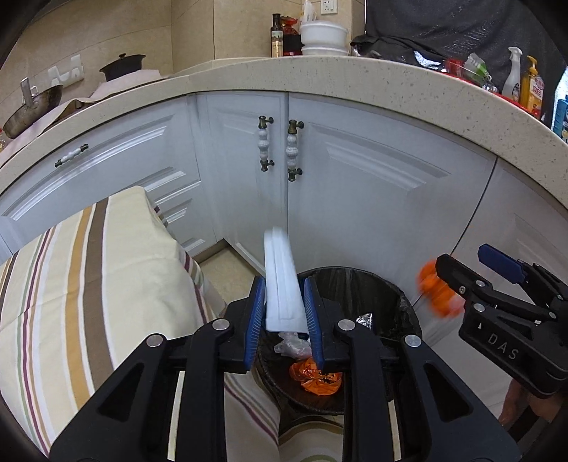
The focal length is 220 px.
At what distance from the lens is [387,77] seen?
183 millimetres

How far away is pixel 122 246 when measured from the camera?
206 millimetres

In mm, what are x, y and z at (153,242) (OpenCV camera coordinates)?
(-148, 14, 215)

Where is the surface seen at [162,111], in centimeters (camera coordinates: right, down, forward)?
(-36.1, -34.9, 50.4)

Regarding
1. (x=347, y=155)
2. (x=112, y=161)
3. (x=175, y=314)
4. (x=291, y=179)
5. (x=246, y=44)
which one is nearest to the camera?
(x=175, y=314)

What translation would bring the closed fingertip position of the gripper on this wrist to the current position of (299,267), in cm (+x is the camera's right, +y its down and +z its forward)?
(4.0, 6.7, 45.8)

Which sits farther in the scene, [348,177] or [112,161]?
[112,161]

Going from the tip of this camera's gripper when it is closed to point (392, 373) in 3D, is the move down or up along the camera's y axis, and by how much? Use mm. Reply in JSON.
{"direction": "down", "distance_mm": 20}

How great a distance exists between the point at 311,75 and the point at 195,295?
31.9cm

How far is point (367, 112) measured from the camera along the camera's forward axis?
0.831ft

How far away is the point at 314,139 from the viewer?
34.8 centimetres

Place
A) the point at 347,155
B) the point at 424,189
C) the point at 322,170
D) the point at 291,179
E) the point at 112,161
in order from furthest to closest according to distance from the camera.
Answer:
1. the point at 112,161
2. the point at 291,179
3. the point at 322,170
4. the point at 347,155
5. the point at 424,189

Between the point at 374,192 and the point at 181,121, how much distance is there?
0.597 meters

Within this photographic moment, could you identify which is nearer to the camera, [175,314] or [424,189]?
[175,314]

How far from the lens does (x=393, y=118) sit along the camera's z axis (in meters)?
0.231

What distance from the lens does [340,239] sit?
418 mm

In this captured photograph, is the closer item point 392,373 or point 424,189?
point 392,373

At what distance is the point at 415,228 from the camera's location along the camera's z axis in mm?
287

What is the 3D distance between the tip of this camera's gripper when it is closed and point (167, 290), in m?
0.114

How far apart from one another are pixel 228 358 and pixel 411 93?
27.1cm

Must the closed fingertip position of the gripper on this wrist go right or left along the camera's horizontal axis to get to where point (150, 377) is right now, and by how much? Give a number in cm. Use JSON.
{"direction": "left", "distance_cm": 4.2}

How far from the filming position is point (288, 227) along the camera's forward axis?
0.534 meters

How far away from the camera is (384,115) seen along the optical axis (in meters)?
0.237

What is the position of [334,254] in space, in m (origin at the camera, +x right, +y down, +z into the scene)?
(0.106, 0.053, 0.454)

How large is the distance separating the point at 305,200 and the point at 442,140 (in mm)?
289

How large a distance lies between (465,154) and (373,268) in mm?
266

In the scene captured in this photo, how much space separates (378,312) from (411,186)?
0.242 meters
